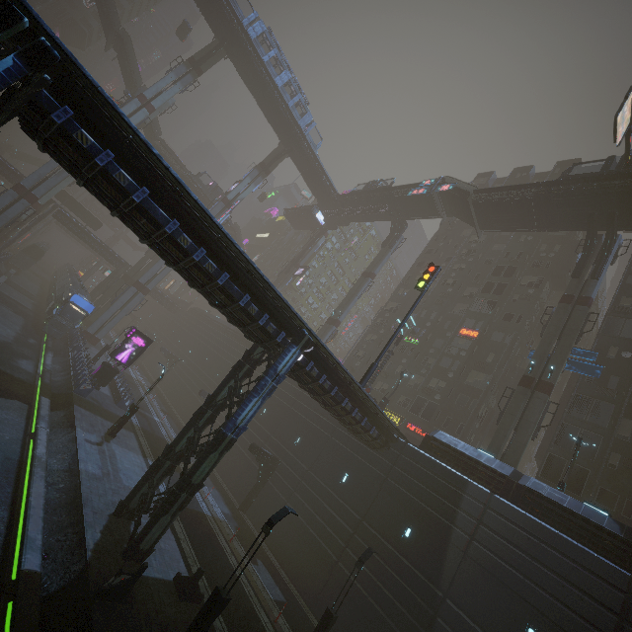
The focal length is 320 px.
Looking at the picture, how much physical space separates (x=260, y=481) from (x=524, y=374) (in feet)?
77.9

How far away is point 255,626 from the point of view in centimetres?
1467

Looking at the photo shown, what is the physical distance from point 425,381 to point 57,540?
33106 millimetres

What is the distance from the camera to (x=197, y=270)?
1277cm

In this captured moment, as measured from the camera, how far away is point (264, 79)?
43625mm

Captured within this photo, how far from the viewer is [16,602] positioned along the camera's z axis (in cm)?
906

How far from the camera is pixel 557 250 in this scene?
132ft

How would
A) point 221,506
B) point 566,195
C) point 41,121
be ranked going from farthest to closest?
point 566,195, point 221,506, point 41,121

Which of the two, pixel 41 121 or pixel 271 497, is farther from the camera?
pixel 271 497

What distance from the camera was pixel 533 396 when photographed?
24.5 metres

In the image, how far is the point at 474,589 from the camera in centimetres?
1644

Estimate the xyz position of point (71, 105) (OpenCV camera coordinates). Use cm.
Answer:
(-709, -612, 917)

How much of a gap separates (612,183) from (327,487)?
3381 centimetres

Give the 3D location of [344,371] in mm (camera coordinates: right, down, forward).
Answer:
(1632, 3236, 18328)

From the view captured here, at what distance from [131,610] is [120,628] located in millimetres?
874

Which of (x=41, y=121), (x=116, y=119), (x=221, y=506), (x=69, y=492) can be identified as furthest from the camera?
(x=221, y=506)

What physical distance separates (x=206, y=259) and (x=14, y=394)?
18580 mm

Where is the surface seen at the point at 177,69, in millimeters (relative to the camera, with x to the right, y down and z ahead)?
(-18345, -32576, 41781)

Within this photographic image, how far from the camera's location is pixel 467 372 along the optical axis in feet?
118

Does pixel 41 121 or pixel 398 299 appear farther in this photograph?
pixel 398 299

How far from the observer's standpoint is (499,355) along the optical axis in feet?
116

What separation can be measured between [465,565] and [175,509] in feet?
51.1

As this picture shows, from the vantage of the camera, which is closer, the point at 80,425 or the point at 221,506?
the point at 80,425
